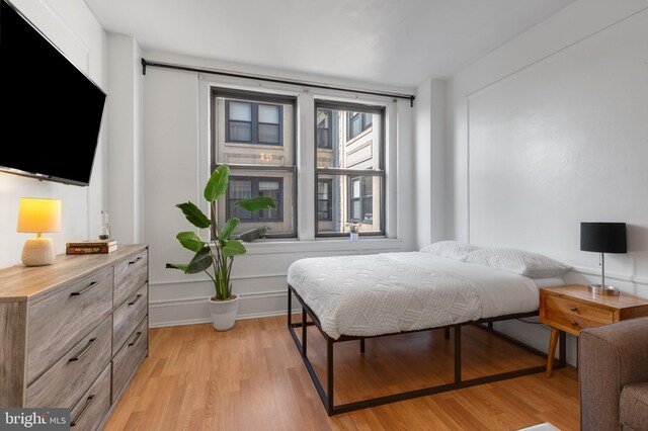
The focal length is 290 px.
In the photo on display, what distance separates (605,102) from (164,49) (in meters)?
3.83

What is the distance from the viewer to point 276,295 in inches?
132

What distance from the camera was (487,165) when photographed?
3.05 metres

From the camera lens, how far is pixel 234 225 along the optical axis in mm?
2898

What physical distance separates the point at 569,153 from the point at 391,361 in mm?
2171

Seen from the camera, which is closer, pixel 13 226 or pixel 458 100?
pixel 13 226

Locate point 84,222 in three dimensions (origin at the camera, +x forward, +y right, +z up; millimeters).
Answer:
(2277, -1877, -52)

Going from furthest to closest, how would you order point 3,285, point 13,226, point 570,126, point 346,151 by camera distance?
1. point 346,151
2. point 570,126
3. point 13,226
4. point 3,285

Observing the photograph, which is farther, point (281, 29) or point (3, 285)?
point (281, 29)

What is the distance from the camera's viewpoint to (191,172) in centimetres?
312

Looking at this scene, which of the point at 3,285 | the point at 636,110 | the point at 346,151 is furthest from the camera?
the point at 346,151

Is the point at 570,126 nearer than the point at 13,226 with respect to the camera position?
No

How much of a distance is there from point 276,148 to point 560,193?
9.49ft

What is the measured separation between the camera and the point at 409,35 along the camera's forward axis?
2.71m

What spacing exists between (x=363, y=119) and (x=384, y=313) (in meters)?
3.01

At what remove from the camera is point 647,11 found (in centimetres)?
185

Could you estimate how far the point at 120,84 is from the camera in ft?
8.91

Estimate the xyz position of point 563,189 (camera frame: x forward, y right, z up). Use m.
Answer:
(2.33, 1.92, 0.21)

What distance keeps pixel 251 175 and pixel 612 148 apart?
326 centimetres

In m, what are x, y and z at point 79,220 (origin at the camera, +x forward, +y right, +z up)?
(2.21, -1.86, -0.03)

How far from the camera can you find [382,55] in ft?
9.98

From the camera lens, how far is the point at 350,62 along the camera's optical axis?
3.17 m

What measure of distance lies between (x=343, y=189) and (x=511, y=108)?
78.8 inches
